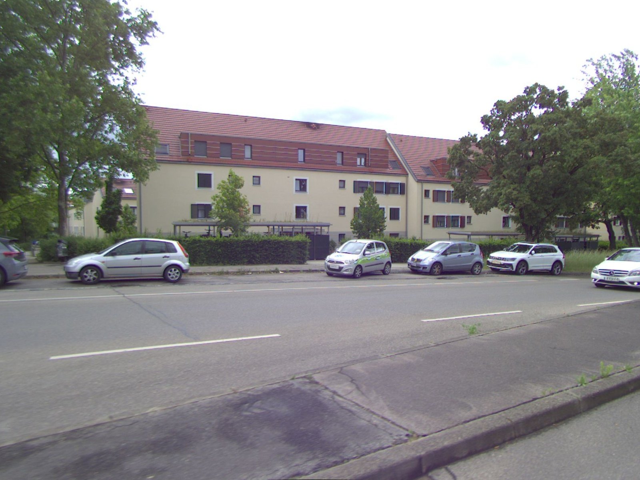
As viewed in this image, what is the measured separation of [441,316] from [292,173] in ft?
112

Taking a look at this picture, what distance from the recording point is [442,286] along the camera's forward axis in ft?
41.7

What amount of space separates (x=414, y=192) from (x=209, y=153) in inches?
882

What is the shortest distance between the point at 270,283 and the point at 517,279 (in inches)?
396

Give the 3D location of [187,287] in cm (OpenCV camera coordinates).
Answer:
(-387, 132, 1143)

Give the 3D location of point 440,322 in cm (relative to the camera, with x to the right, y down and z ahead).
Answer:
(221, 146, 725)

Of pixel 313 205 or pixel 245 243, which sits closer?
pixel 245 243

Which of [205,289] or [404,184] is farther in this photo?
[404,184]

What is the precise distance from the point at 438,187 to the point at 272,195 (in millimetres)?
19464

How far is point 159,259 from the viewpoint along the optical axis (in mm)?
13319

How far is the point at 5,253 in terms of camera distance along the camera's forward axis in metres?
11.2

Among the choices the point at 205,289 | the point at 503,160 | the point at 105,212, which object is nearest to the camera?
the point at 205,289

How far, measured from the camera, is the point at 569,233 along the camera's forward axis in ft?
144

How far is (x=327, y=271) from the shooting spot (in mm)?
17221

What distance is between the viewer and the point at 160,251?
1336 cm

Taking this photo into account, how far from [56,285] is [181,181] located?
86.7ft

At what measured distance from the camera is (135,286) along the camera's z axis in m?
11.5

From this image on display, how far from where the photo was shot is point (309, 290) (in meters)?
11.1

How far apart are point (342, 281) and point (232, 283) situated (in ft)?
12.6

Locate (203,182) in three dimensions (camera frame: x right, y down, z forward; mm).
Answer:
(-11115, -5239, 37439)

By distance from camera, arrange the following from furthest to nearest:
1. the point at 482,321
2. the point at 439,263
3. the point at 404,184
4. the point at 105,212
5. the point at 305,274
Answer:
the point at 404,184
the point at 105,212
the point at 439,263
the point at 305,274
the point at 482,321

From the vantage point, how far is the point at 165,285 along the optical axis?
12010 millimetres

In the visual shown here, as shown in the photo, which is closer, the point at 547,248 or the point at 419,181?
the point at 547,248
